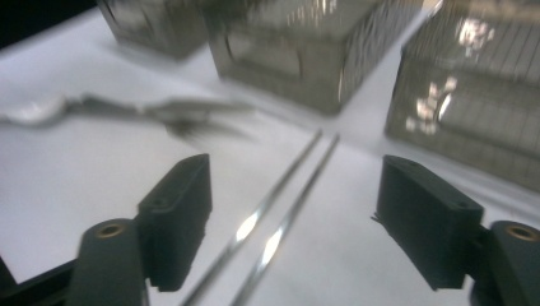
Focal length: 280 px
which is deeper the point at (532, 137) or the point at (333, 70)
A. the point at (333, 70)
B. the point at (532, 137)

A. the point at (333, 70)

which is deeper the point at (201, 208) or the point at (441, 41)
A. the point at (441, 41)
B. the point at (201, 208)

A. the point at (441, 41)

which is deeper the point at (36, 180) or the point at (256, 246)
A. the point at (256, 246)
B. the point at (36, 180)

B. the point at (36, 180)

Estimate the camera's range to the point at (426, 181).
A. 7 inches
B. 3 inches

B. 3 inches

If you measured straight from the point at (201, 208) to the point at (532, 137) with a ruler, what would you get?
A. 8 inches
B. 4 inches

A. 8 inches

